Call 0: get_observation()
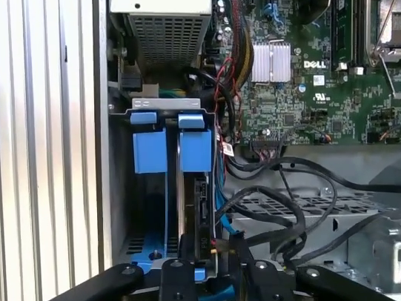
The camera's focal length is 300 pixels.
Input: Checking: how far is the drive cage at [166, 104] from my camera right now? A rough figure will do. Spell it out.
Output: Nineteen centimetres
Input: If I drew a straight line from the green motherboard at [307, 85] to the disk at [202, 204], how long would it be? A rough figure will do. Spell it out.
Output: Twenty-two centimetres
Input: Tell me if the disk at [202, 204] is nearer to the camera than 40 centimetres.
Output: Yes
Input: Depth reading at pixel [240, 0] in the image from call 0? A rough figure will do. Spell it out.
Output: Twenty-six centimetres
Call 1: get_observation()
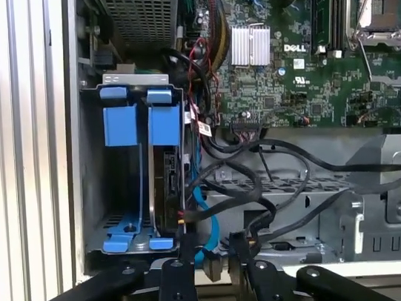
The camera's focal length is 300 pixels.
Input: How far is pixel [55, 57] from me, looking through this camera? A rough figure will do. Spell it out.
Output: Thirty-three centimetres
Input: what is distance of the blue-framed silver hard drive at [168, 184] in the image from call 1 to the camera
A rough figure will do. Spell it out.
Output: Twenty-one centimetres
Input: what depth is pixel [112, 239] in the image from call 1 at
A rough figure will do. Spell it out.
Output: Twenty-one centimetres
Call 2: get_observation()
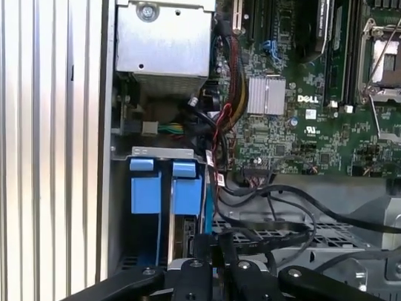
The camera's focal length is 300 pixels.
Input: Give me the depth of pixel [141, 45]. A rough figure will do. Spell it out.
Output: Nineteen centimetres
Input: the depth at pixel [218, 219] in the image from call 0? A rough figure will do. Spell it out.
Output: Twenty-three centimetres
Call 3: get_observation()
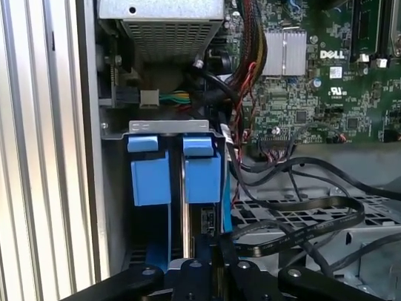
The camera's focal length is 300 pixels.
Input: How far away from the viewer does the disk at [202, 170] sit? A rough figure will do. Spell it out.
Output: Seventeen centimetres
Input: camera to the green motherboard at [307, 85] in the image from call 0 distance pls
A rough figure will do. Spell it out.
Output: Thirty-five centimetres
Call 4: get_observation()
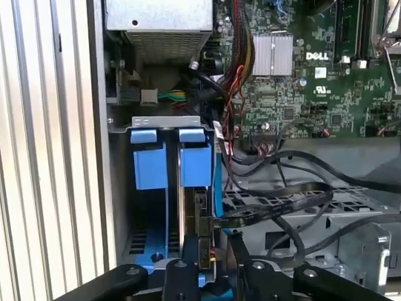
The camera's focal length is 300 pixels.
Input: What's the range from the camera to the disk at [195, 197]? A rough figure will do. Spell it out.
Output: Twenty centimetres
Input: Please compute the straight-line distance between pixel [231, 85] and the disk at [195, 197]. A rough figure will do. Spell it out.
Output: Eleven centimetres
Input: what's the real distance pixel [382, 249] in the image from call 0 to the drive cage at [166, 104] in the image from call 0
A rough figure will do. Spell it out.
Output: Nineteen centimetres
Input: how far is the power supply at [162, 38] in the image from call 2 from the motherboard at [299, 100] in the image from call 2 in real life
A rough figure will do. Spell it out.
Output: Twenty-two centimetres
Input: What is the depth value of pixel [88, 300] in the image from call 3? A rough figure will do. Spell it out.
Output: Eight centimetres
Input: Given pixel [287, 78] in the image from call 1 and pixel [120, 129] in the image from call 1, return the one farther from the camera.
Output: Pixel [287, 78] in the image from call 1
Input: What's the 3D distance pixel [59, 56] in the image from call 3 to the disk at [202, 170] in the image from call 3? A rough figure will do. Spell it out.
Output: Twenty-one centimetres
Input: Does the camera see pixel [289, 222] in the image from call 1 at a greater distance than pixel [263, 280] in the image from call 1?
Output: Yes
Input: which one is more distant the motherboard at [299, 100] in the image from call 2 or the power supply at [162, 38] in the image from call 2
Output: The motherboard
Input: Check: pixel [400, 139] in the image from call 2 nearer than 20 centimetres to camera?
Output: No
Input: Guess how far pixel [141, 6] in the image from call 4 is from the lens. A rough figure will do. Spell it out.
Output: Seventeen centimetres
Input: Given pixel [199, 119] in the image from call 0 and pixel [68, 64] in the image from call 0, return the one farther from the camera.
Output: Pixel [68, 64] in the image from call 0
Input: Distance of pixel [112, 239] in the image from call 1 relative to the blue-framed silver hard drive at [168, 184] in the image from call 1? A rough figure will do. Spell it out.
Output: Six centimetres
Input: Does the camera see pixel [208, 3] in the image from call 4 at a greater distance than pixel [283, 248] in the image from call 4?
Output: No
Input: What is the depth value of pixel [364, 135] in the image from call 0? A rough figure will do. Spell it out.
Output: Thirty-six centimetres
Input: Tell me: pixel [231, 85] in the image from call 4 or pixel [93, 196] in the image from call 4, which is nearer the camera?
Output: Pixel [231, 85] in the image from call 4
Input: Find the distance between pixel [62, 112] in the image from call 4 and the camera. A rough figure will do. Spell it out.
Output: Thirty-two centimetres
